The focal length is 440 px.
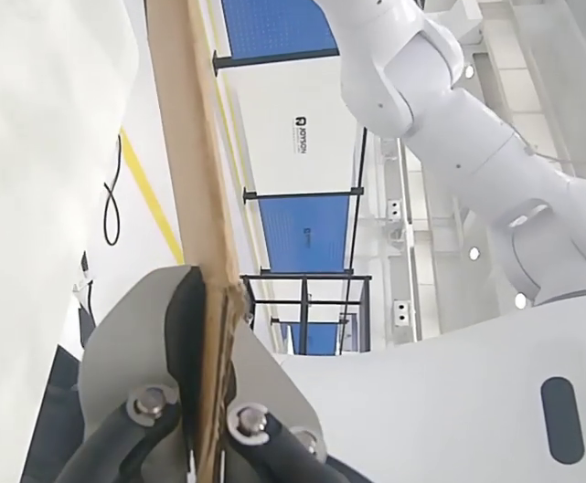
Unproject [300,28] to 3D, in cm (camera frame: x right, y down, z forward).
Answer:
(3.8, -145.9, 327.1)

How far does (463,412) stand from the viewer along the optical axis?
1.331ft

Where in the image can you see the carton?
[183, 89]

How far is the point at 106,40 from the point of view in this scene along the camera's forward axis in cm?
52.5

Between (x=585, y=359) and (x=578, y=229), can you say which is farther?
(x=578, y=229)

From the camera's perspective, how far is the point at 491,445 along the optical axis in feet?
1.24

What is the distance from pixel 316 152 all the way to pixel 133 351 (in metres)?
4.03

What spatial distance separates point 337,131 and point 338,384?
359.9 centimetres

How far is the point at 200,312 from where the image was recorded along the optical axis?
118 millimetres

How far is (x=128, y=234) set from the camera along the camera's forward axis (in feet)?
6.29

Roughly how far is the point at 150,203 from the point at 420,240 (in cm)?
430.6

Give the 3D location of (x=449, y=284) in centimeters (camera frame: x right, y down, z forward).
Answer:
(186.5, 53.3, 565.3)

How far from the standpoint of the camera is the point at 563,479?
0.34 meters

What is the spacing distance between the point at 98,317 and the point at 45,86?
4.568ft

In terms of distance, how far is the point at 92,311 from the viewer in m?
1.56

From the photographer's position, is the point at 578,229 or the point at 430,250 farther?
the point at 430,250

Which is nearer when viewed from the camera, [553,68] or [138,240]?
[138,240]

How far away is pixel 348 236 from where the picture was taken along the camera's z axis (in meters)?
4.54
